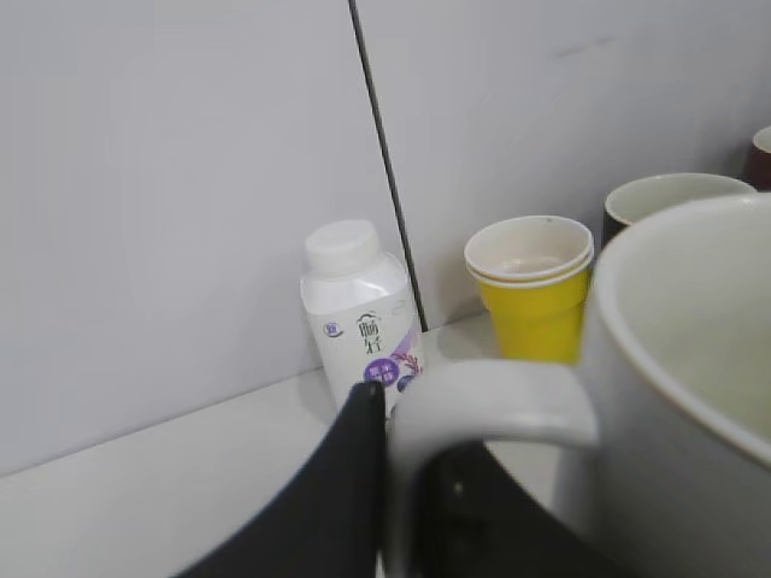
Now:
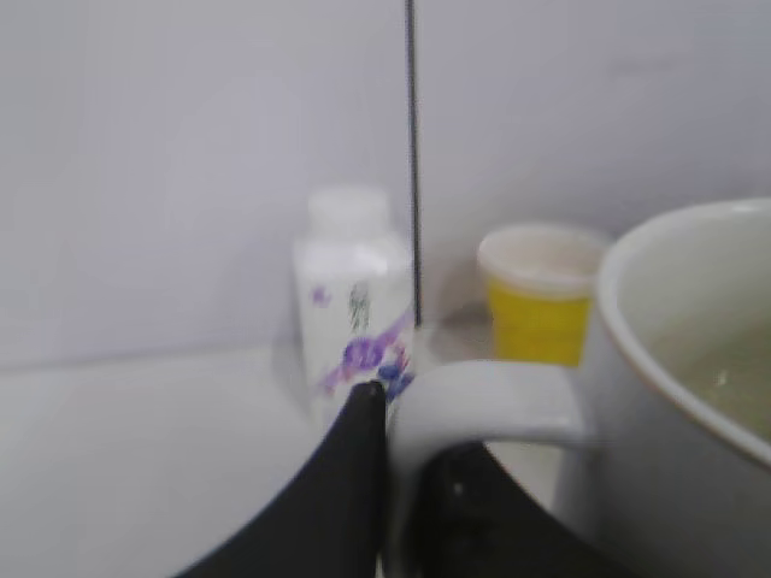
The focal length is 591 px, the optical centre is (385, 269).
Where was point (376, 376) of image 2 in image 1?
[395, 390]
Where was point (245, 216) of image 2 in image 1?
[246, 266]
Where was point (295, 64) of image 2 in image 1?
[264, 122]
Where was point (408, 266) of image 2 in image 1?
[406, 285]
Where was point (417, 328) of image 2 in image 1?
[425, 334]
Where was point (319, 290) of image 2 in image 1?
[331, 323]
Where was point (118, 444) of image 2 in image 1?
[180, 499]
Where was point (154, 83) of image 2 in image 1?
[141, 167]
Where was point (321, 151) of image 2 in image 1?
[303, 193]
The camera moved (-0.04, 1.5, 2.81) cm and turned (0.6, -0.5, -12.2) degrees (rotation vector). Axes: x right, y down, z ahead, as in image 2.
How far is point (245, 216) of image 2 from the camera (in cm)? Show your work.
Match in image 1: (246, 266)
Lens distortion: small
Without the rotation = (246, 266) rotated by (-0.6, 0.5, 12.2) degrees = (255, 243)
Parallax in y = 243 - 216 = 27 px
Pixels from centre = 243 - 269 = -26 px
Depth = (focal length · move down - pixels from centre · move ahead) / parallax = (591 · 1.5 - (-26) · 2.81) / 27 = (886.5 - (-73.06)) / 27 = 959.56 / 27 = 35.5 cm
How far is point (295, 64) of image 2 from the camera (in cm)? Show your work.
Match in image 1: (264, 122)
Lens distortion: small
Without the rotation = (264, 122) rotated by (-0.6, 0.5, 12.2) degrees = (303, 107)
Parallax in y = 107 - 64 = 43 px
Pixels from centre = 107 - 269 = -162 px
Depth = (focal length · move down - pixels from centre · move ahead) / parallax = (591 · 1.5 - (-162) · 2.81) / 43 = (886.5 - (-455.22)) / 43 = 1341.72 / 43 = 31.2 cm
